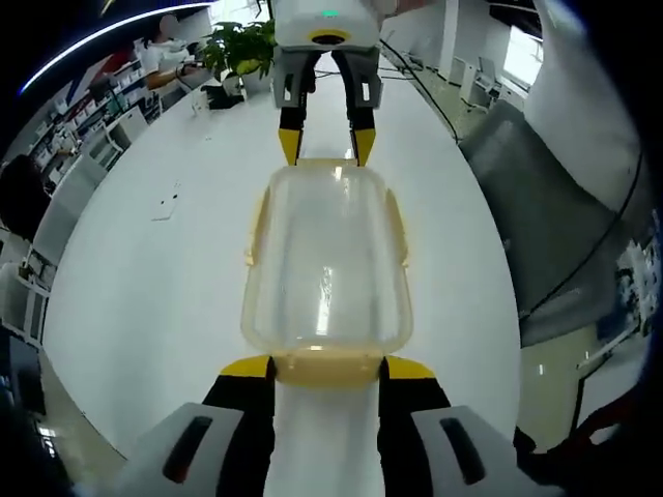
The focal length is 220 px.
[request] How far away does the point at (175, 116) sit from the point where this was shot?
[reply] 62.2 cm
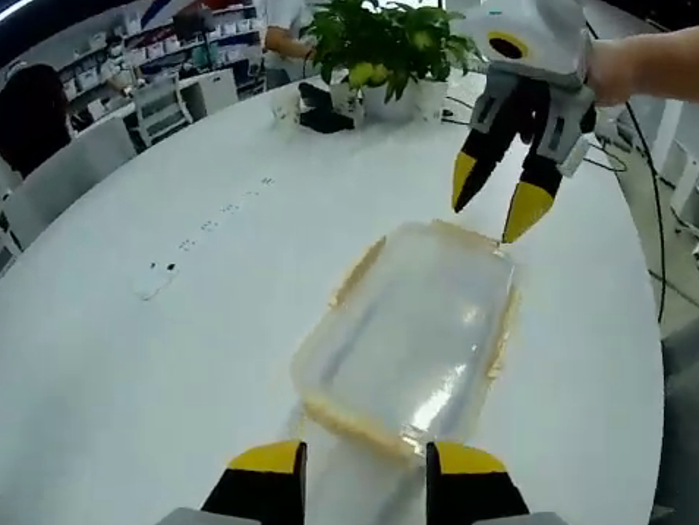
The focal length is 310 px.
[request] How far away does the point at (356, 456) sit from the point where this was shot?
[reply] 18.7 cm
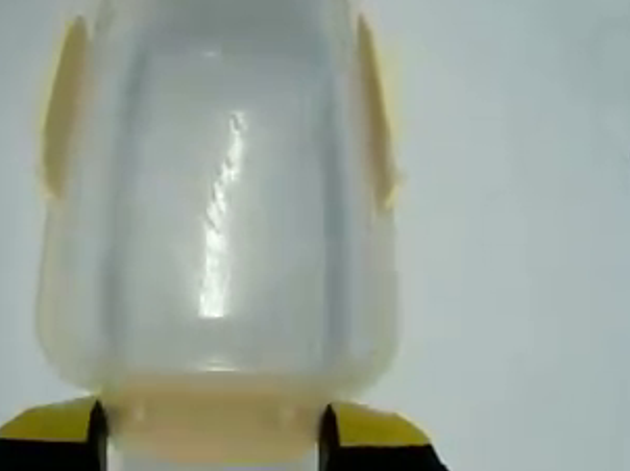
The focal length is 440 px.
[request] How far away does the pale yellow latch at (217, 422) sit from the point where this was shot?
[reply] 11.7 cm
